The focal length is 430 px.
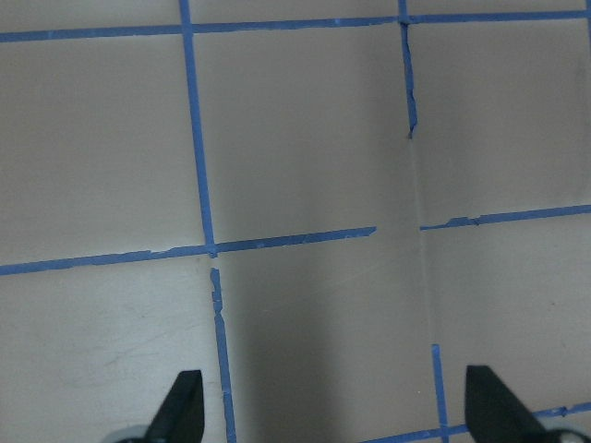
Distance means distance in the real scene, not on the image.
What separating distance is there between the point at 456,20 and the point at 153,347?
1.664 feet

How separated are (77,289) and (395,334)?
35.2cm

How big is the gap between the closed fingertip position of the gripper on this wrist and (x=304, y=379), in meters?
0.339

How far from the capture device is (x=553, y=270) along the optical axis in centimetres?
51.7

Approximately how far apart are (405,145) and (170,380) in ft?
1.216

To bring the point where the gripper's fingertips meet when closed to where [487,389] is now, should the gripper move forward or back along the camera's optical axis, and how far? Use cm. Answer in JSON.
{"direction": "back", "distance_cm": 3.2}

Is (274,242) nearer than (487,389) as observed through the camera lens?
No

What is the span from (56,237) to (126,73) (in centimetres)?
18.8

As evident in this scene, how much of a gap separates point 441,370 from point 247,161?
329mm

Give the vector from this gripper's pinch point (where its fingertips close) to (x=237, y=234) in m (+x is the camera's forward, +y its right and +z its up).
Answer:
(0.310, -0.079, 0.045)

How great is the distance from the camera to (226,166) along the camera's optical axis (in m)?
0.470

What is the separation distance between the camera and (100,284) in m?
0.452

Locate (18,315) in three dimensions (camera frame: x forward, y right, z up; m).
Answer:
(0.442, -0.290, -0.095)

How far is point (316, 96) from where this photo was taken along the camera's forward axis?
1.583 ft

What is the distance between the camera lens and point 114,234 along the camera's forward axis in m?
0.455

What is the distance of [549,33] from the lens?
1.702 ft

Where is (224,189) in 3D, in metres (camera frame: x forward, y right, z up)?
(0.469, -0.080, 0.037)

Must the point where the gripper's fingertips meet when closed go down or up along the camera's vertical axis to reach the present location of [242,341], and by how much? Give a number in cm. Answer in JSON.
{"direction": "down", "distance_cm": 7.3}

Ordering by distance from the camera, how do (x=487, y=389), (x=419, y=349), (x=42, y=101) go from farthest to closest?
1. (x=419, y=349)
2. (x=42, y=101)
3. (x=487, y=389)

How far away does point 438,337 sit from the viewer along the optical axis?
498mm

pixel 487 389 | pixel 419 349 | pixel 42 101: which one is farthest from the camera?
pixel 419 349

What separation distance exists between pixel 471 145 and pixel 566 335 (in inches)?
10.22

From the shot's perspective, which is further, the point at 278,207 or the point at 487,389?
the point at 278,207

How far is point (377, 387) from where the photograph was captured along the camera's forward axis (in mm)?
489

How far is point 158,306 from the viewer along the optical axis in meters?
0.460

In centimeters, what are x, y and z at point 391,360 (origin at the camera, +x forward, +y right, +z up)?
(49.1, 10.8, -15.7)
